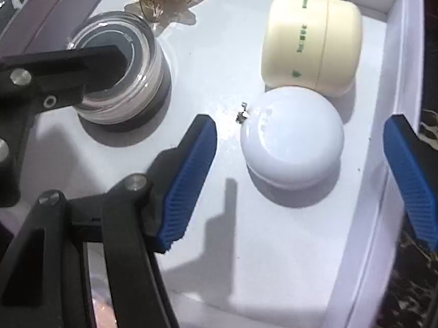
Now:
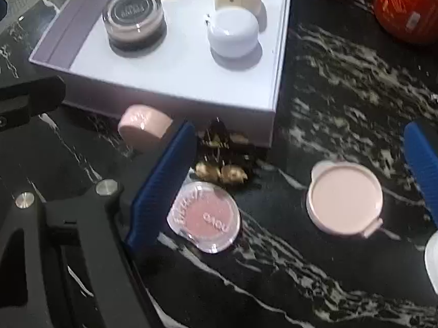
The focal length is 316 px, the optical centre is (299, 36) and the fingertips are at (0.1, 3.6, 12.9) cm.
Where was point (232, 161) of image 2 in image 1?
out of view
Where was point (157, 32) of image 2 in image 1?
[149, 108]
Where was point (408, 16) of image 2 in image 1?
out of view
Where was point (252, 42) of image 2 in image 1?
[328, 171]
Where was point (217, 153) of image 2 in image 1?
out of view
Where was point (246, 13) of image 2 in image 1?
[322, 109]
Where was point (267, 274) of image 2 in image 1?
out of view
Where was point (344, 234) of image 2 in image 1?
out of view
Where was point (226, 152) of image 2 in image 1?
out of view
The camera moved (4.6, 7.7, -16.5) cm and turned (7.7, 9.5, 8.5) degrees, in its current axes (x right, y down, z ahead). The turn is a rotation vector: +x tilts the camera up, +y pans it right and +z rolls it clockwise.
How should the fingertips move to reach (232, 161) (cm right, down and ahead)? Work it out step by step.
In image 1: out of view, so can't triangulate
Depth by eye ≈ 22.3 cm
Right of the camera ≈ -5.1 cm
Down from the camera ≈ 9.4 cm
From the fingertips = (right, down, depth) − fingertips = (-5.1, 9.4, 22.3) − (0.1, 3.6, 12.9) = (-5.2, 5.8, 9.4) cm
Between the fingers? no
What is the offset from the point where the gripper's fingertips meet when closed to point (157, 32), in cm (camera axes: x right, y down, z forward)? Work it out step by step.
In image 1: (149, 108)
Lens distortion: large, but it mostly cancels out here
With the camera's turn undone = (149, 108) rotated by (-7.7, -9.5, -8.5) degrees = (87, 194)
Disparity in y = 194 − 32 = 162 px
Pixels from centre = 194 − 36 = 158 px
Depth = (focal length × move down − pixels from centre × move ahead) ÷ disparity = (316 × 7.7 − 158 × (-16.5)) ÷ 162 = (2433.2 − (-2607)) ÷ 162 = 5040.2 ÷ 162 = 31.1 cm
Right of the camera ≈ -15.0 cm
Down from the camera ≈ -0.4 cm
From the fingertips = (right, down, depth) − fingertips = (-15.0, -0.4, 31.1) − (0.1, 3.6, 12.9) = (-15.1, -4.0, 18.2) cm
Between the fingers? no
